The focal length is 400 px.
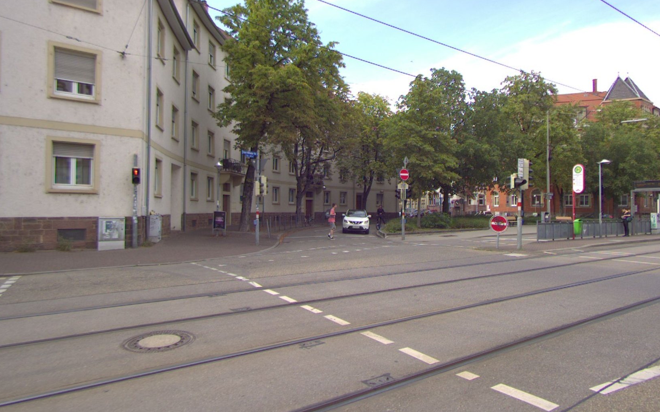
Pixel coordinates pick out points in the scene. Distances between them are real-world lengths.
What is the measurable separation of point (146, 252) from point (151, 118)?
6458 mm

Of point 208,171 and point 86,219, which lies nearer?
point 86,219

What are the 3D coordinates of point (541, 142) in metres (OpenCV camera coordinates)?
(21.71, -6.31, 40.38)

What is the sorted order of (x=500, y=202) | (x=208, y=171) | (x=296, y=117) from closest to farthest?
(x=296, y=117), (x=208, y=171), (x=500, y=202)

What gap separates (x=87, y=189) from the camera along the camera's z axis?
13599 millimetres

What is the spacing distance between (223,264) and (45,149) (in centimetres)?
751

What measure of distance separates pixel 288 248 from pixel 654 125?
56404 millimetres

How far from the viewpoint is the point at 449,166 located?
1342 inches

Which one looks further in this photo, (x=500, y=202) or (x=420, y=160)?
(x=500, y=202)

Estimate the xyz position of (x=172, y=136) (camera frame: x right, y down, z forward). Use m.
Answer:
(-8.22, -3.48, 20.66)

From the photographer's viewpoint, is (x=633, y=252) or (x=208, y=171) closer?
(x=633, y=252)

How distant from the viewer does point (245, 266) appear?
34.0 feet

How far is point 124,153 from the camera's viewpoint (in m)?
14.3

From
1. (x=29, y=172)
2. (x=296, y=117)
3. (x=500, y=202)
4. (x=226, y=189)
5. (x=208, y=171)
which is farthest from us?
(x=500, y=202)

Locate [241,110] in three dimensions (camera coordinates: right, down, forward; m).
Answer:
(-4.47, -4.64, 19.88)

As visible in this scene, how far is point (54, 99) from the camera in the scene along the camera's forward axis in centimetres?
1310

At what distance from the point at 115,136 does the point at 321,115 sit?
42.3 ft

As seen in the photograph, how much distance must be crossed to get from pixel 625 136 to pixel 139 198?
47.5 meters

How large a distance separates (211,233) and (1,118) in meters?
9.94

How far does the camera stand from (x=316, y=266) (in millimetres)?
9900

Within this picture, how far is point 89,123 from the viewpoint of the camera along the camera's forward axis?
13678 millimetres

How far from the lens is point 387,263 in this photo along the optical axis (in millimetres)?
10466

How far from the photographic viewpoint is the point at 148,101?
16432 mm
